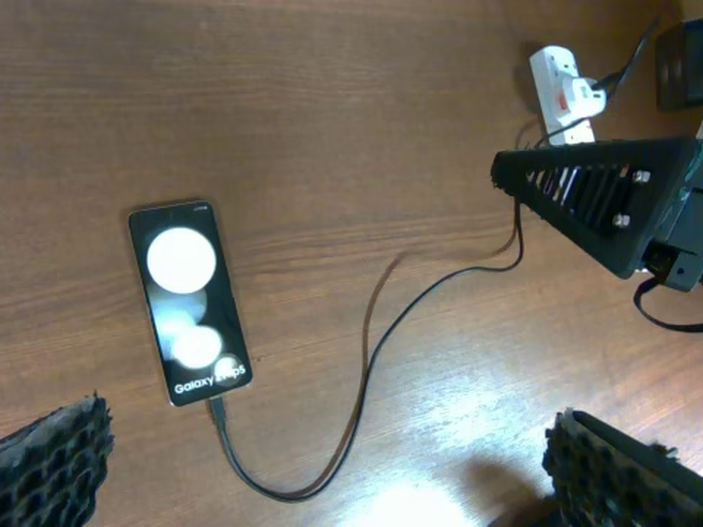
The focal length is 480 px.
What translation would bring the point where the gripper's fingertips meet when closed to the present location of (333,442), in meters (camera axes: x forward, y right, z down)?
(0.346, -0.014, 0.133)

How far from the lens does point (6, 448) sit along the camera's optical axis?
6.9 centimetres

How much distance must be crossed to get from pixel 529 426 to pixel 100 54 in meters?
0.576

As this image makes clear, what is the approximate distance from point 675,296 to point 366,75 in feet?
1.839

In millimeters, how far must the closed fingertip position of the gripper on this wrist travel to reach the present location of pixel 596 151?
199

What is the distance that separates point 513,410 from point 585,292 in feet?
0.638

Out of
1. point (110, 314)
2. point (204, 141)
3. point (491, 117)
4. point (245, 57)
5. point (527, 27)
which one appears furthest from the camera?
point (527, 27)

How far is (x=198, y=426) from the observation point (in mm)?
391

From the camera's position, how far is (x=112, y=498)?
1.167 feet

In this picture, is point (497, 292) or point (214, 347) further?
point (497, 292)

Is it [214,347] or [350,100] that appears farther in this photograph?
[350,100]

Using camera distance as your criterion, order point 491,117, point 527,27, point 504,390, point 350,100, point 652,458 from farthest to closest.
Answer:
1. point 527,27
2. point 491,117
3. point 504,390
4. point 350,100
5. point 652,458

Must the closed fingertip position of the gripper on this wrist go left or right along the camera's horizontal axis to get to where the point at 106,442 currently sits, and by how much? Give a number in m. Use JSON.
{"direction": "left", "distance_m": 0.046}

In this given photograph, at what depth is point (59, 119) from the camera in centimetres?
37.8

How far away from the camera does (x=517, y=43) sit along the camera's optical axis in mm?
637

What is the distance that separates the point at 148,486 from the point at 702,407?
749 mm

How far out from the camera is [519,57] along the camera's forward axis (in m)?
0.634

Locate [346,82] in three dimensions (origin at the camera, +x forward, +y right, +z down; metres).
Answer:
(0.507, -0.006, -0.193)

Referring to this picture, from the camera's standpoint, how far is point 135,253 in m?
0.388

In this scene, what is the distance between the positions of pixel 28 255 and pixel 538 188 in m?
0.361

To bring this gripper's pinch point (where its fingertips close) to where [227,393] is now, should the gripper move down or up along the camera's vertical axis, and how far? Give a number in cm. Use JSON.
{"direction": "down", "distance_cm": 7.8}

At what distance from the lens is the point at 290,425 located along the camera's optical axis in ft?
1.397

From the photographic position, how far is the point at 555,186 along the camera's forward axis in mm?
250

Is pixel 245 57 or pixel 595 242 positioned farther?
pixel 245 57

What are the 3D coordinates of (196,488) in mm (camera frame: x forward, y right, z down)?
(384, -127, 184)

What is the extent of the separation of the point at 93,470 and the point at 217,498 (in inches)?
13.62

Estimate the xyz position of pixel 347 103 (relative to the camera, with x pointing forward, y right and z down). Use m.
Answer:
(0.504, -0.004, -0.170)
